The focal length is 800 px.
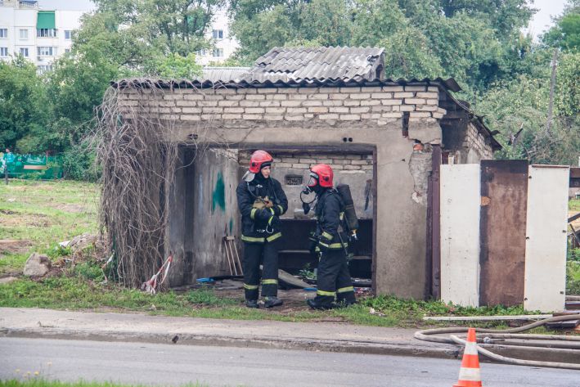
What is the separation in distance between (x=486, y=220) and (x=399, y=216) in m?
1.29

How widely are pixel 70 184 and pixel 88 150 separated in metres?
18.3

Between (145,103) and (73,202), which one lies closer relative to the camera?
(145,103)

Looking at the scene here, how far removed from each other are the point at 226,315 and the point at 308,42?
30539mm

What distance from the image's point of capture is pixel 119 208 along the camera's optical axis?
11789 mm

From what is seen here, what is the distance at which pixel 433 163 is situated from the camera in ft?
37.1

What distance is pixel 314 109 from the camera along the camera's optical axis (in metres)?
11.7

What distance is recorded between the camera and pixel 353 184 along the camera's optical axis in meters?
16.4

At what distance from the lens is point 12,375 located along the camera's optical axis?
655 centimetres

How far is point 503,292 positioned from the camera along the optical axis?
10750mm

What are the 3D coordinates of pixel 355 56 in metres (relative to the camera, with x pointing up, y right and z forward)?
(3.44, 1.64, 19.98)

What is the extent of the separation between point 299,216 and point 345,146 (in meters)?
4.76

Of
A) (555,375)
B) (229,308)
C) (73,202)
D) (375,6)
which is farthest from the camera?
(375,6)

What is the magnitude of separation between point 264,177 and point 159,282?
7.85 feet

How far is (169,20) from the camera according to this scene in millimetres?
54656

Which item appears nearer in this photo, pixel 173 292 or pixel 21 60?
pixel 173 292

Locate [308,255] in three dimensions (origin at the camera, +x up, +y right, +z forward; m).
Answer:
(-1.23, 0.37, 15.76)

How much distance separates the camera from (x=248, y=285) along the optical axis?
1107cm

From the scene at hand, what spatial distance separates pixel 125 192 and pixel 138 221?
0.49m

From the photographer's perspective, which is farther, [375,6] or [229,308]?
[375,6]

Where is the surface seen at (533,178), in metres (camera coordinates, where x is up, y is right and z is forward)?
(0.20, 3.24, 10.62)

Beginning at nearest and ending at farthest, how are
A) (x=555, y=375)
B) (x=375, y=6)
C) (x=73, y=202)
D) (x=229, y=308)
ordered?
(x=555, y=375) < (x=229, y=308) < (x=73, y=202) < (x=375, y=6)

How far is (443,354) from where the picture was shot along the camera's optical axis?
8.21 metres
